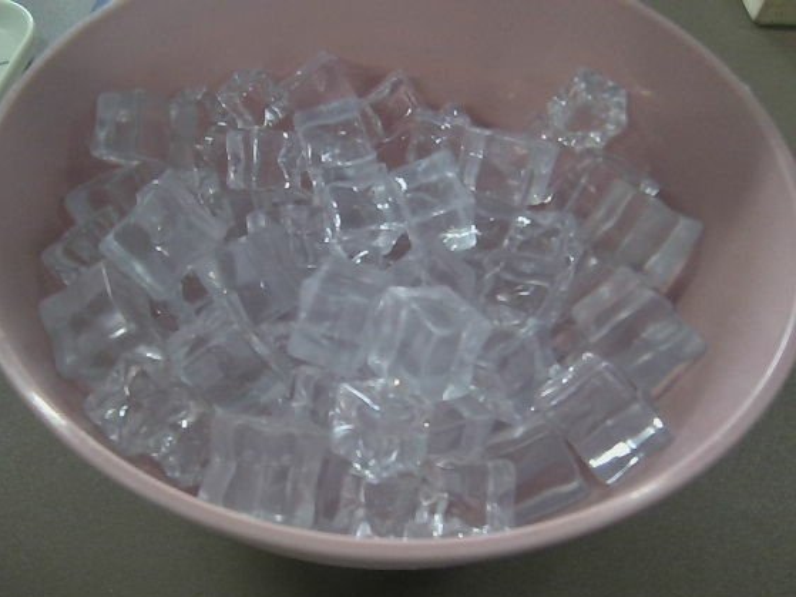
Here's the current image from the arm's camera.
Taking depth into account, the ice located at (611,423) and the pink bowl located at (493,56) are 5 inches apart.
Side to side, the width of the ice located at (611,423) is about 1 inch.
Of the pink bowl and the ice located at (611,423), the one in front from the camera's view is the ice.
